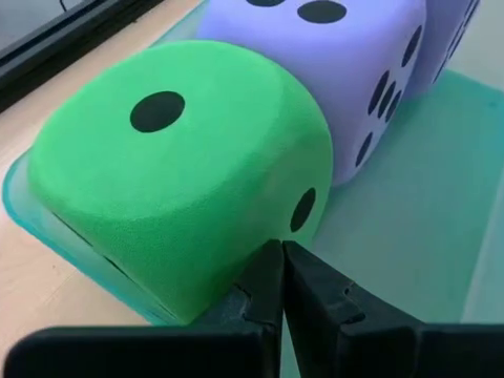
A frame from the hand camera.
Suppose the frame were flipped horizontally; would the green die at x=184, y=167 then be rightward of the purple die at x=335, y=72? yes
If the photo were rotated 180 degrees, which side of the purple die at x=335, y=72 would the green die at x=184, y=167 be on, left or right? right
